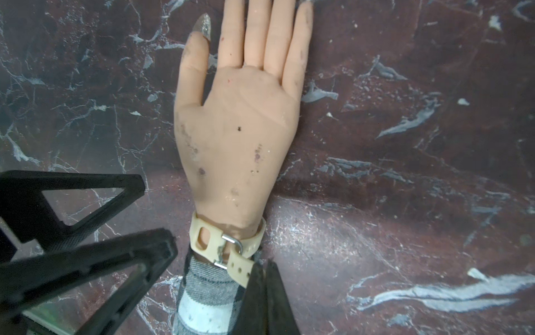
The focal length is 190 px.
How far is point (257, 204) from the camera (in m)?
0.123
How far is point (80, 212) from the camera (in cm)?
24.5
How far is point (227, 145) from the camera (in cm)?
12.2
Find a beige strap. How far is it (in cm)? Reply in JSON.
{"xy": [238, 267], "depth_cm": 10.5}
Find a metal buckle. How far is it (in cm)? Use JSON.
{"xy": [229, 239], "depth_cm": 12.0}
